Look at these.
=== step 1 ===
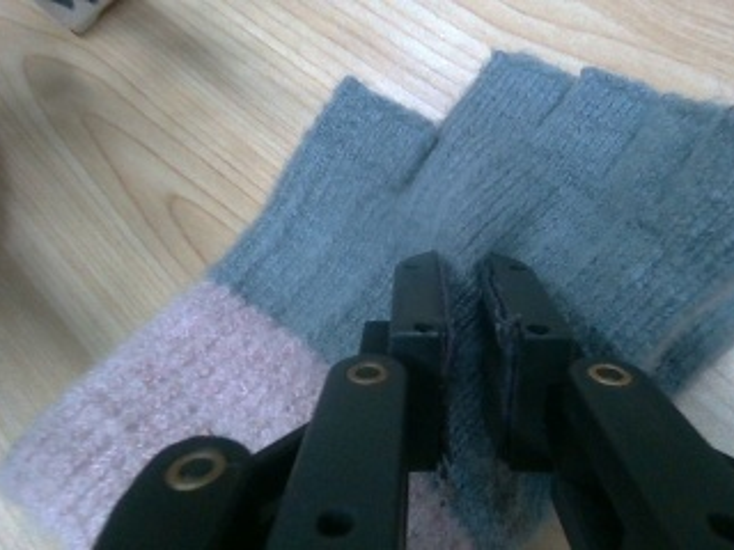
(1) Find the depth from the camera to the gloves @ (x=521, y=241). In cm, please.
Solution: 10.1 cm
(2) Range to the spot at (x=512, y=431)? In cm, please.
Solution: 7.3 cm
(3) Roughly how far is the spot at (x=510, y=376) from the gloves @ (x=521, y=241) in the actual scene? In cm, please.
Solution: 3.8 cm
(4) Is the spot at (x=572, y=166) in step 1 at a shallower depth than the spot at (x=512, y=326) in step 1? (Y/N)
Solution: N
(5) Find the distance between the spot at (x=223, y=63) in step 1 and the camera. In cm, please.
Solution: 17.1 cm
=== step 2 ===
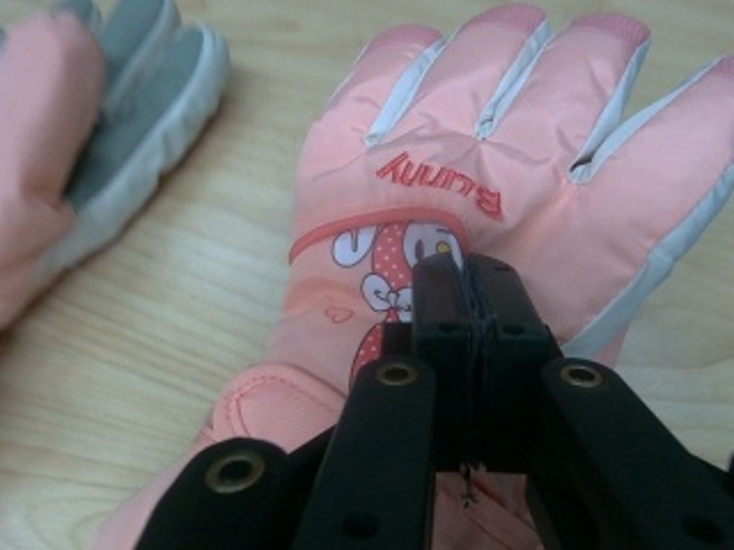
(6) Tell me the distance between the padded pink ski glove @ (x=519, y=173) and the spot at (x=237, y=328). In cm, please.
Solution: 10.9 cm
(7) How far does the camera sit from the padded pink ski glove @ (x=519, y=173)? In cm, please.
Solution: 13.1 cm
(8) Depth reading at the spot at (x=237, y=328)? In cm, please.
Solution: 17.9 cm
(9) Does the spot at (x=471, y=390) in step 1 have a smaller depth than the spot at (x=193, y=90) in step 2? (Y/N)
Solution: Y
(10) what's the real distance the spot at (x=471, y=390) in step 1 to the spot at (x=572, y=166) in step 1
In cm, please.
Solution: 5.5 cm
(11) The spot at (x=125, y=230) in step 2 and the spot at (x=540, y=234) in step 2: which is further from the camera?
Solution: the spot at (x=125, y=230) in step 2
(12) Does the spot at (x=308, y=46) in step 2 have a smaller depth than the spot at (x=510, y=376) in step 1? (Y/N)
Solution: N
